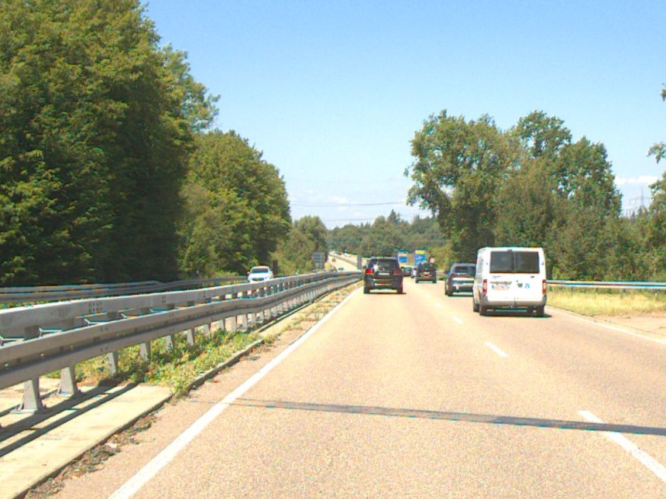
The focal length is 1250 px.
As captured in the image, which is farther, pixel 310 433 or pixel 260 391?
pixel 260 391

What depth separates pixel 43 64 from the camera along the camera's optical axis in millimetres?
60956

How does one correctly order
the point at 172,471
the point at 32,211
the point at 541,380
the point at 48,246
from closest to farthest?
the point at 172,471, the point at 541,380, the point at 48,246, the point at 32,211

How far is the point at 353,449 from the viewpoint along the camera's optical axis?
9980mm

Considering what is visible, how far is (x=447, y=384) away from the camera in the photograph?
1538 cm

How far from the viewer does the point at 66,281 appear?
210 feet

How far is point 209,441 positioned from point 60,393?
3333mm

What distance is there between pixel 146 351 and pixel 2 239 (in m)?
42.3

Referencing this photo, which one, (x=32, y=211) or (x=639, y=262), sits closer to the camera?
(x=32, y=211)

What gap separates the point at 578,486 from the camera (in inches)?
328

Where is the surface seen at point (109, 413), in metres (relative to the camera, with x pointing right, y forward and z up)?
(-2.05, 11.74, -1.44)

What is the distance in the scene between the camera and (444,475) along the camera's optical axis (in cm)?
886

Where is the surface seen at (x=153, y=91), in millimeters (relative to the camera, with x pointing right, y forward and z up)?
(-9526, 67428, 8016)

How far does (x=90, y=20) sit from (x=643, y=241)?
1338 inches

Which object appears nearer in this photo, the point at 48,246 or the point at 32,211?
the point at 48,246

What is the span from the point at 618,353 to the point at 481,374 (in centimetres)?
526

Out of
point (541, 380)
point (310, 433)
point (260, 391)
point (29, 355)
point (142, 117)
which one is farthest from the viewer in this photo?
point (142, 117)

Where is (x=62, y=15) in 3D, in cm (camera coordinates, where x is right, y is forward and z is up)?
(-1369, 6458, 1134)

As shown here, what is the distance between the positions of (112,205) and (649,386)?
5709 centimetres

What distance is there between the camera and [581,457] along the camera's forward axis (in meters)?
9.57

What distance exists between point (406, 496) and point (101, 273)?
59175mm

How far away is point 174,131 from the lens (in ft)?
255

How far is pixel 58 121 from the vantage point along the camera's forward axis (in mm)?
60641
